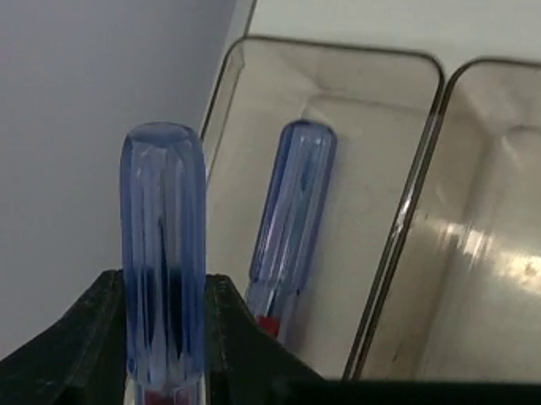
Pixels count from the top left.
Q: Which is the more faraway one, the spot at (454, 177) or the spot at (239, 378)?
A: the spot at (454, 177)
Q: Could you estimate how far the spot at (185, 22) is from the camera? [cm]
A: 31.8 centimetres
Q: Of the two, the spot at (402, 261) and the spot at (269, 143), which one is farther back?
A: the spot at (269, 143)
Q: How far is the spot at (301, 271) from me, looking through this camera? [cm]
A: 23.3 centimetres
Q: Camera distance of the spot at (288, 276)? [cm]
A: 22.9 centimetres
